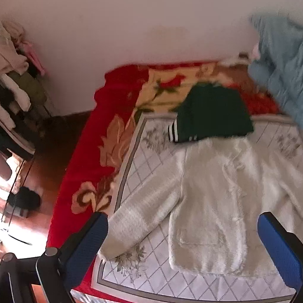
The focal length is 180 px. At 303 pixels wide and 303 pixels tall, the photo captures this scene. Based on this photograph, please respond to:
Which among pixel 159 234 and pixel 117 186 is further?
pixel 117 186

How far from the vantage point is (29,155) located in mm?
1265

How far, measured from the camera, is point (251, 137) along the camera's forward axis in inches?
27.48

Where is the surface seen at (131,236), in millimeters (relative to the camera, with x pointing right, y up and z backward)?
(-76, -293, -577)

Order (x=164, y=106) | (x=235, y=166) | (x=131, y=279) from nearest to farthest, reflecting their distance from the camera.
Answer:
1. (x=131, y=279)
2. (x=235, y=166)
3. (x=164, y=106)

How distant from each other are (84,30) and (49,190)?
134.6 cm

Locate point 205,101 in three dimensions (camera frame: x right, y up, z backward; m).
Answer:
(0.227, 0.218, -0.730)

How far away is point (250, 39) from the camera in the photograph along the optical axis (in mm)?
904

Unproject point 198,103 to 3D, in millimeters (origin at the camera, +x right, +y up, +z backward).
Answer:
(197, 208, -737)

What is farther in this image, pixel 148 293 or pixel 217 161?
pixel 217 161

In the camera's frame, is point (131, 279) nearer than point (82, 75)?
Yes

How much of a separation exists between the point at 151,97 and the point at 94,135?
0.386 m

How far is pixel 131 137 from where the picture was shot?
0.869 m

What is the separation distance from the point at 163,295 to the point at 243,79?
1.127 m

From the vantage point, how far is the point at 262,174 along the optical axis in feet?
1.863

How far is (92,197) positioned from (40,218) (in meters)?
0.984

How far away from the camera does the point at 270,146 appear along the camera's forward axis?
2.117ft

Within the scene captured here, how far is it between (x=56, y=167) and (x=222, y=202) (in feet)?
4.950

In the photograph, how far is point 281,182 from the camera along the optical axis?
1.696 feet

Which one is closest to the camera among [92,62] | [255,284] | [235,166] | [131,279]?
[255,284]

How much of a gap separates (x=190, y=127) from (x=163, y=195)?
0.295 m

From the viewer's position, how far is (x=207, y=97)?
73.4 cm

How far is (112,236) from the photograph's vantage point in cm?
59.2
